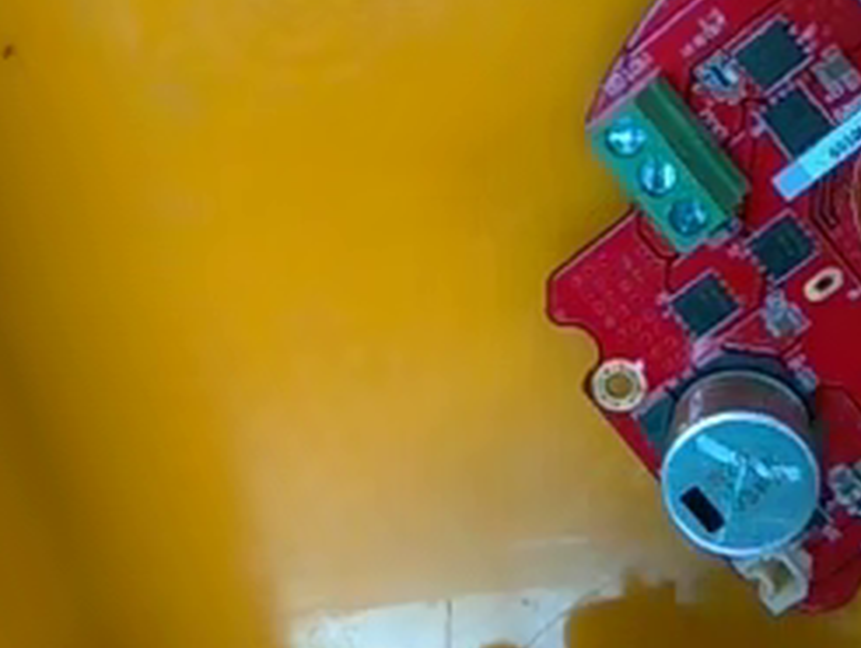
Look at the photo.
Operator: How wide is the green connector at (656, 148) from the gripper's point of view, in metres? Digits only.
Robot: 0.016
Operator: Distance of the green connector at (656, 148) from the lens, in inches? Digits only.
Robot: 5.3
